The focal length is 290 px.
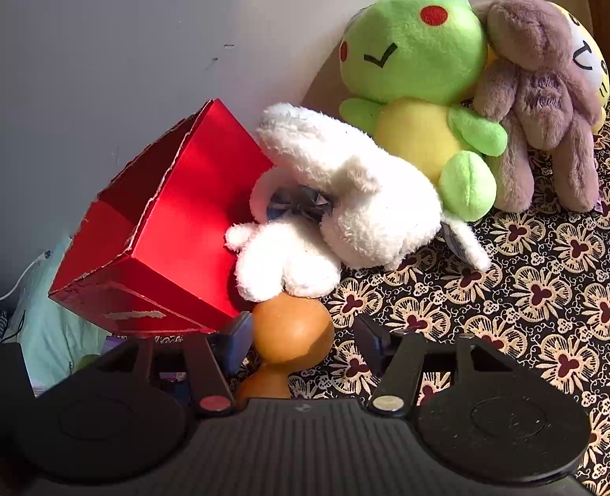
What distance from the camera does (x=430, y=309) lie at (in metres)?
0.194

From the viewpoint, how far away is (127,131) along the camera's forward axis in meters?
0.280

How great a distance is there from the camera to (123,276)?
0.179m

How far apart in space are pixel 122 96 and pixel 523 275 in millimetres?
404

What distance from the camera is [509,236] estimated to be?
0.186 metres

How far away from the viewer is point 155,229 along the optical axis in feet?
0.570

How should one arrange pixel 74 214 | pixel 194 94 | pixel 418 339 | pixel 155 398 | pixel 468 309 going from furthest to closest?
pixel 74 214, pixel 194 94, pixel 468 309, pixel 418 339, pixel 155 398

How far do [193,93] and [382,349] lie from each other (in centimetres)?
28.5

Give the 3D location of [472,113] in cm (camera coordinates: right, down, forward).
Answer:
(11.5, -9.3, 16.4)

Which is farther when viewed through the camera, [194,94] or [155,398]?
[194,94]

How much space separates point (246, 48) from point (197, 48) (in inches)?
1.88

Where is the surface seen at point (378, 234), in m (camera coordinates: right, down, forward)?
(0.043, -0.008, 0.171)

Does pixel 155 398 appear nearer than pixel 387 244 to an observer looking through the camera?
Yes

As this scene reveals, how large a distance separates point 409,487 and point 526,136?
0.226 metres

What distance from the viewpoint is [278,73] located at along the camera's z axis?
0.243 metres

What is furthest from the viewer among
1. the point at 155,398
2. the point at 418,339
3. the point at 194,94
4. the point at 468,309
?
the point at 194,94

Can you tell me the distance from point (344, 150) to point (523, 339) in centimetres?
16.3

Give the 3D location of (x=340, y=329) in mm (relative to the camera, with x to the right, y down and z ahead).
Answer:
(27, 63, 224)

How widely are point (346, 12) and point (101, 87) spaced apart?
0.866 ft

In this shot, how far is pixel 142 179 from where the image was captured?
0.320m

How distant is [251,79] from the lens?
0.811 feet

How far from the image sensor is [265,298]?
0.671ft

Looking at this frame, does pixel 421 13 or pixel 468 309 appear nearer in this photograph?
pixel 421 13
